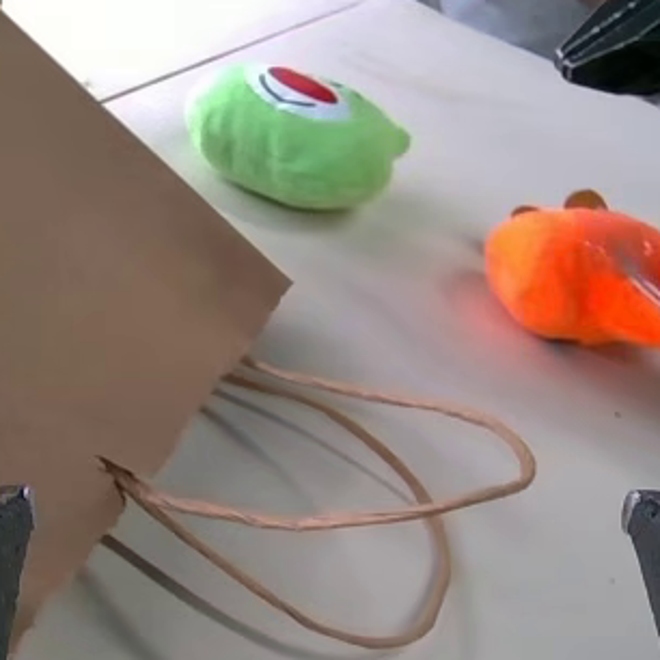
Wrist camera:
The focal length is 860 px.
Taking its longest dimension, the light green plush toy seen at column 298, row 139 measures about 0.09 m.
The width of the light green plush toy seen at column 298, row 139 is 0.06 m.
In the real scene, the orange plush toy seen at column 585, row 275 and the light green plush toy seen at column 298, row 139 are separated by 0.13 m, point to point.
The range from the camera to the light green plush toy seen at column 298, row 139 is 0.36 m.
